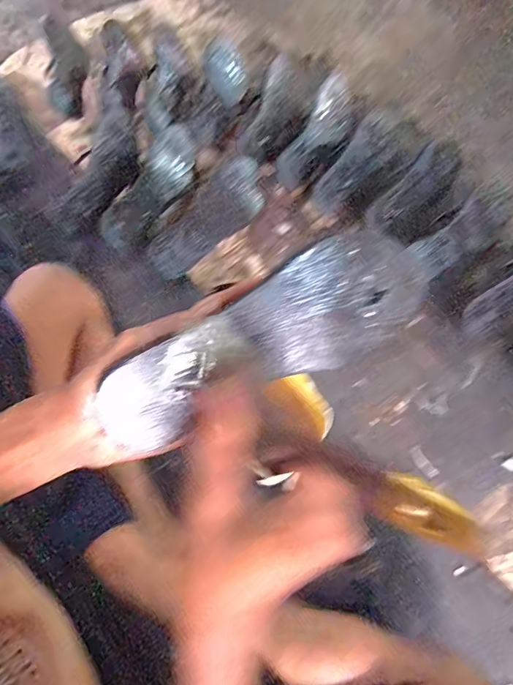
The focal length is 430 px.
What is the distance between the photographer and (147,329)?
0.923 feet

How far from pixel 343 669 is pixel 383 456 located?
0.255 meters

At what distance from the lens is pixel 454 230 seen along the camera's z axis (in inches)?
26.80

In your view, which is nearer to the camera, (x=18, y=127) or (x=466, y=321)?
(x=466, y=321)

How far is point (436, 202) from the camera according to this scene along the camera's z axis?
72.1 cm

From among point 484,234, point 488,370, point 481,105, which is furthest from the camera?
point 481,105

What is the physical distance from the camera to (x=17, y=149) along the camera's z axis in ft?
2.570

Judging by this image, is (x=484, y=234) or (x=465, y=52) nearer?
(x=484, y=234)

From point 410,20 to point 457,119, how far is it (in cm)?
28.2

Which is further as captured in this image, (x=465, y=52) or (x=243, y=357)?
(x=465, y=52)

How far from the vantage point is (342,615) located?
1.438 ft

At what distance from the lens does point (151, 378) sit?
0.275 m

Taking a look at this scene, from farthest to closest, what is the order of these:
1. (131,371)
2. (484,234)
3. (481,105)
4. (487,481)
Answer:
(481,105) → (484,234) → (487,481) → (131,371)

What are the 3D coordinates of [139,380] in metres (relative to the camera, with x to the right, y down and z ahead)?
(-0.074, 0.024, 0.273)

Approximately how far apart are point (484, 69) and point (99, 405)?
1062 millimetres

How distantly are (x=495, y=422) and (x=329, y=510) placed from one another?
489 mm

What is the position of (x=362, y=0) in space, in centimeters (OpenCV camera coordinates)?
(24.8, -79.7, 100.5)

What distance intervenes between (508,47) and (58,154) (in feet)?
3.092

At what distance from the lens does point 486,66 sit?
914 mm

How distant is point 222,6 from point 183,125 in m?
0.386

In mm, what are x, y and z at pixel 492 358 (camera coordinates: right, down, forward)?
(348, 23, 636)

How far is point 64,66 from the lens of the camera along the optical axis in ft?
2.787

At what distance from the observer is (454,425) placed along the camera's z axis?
0.606 m
